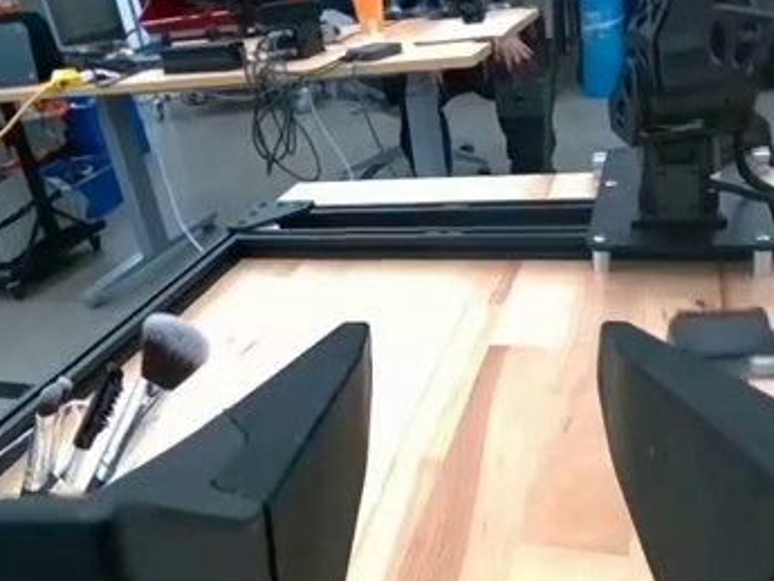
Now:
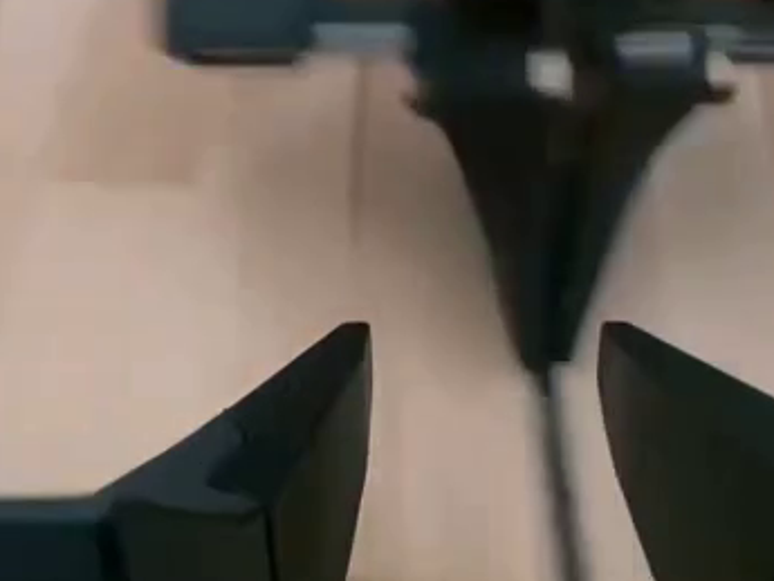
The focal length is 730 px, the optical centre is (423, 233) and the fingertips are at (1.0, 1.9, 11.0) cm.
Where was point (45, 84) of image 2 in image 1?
[521, 485]
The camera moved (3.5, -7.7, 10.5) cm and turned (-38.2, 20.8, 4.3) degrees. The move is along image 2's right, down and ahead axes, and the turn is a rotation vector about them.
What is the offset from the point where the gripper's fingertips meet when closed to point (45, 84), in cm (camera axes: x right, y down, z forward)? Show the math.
In image 1: (521, 485)
Lens distortion: small
Without the rotation = (521, 485) rotated by (38.2, -20.8, -4.3) degrees = (242, -24)
Parallax in x = 242 - 45 = 197 px
Pixels from centre = 242 - 423 = -181 px
Depth = (focal length · move right - pixels from centre · move ahead) / parallax = (730 · 3.5 - (-181) · 10.5) / 197 = (2555 - (-1900.5)) / 197 = 4455.5 / 197 = 22.6 cm
Right of the camera = (x - centre x) · depth / focal length = (45 - 423) · 22.6 / 730 = -11.7 cm
Down from the camera = (y - centre y) · depth / focal length = (84 - 233) · 22.6 / 730 = -4.6 cm
Offset = (right, down, depth) - fingertips = (-11.7, -4.6, 22.6) - (1.0, 1.9, 11.0) = (-12.7, -6.5, 11.6) cm
Between the fingers? no
